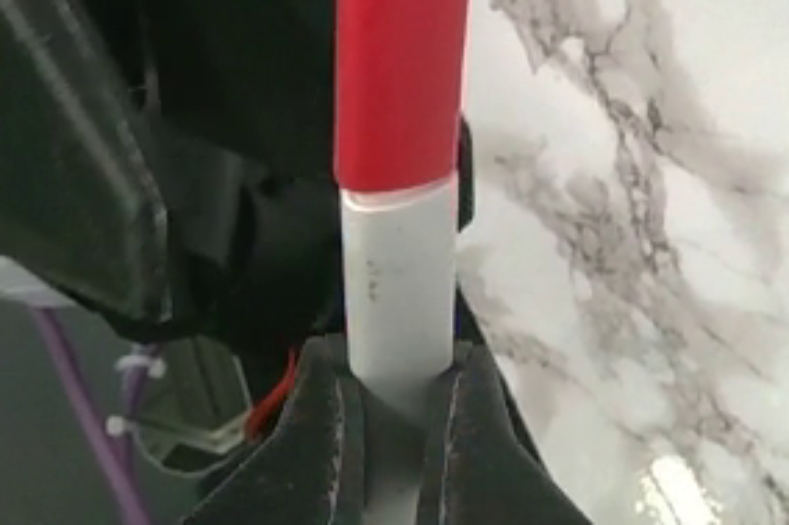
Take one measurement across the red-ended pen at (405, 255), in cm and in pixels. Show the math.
True size ≈ 1.2 cm
Edges: (346, 254), (454, 257)
Apparent size = √((454 - 346)² + (257 - 254)²) = 108 px
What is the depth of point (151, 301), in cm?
10.9
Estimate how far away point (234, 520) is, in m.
0.09
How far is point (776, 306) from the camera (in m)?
0.37
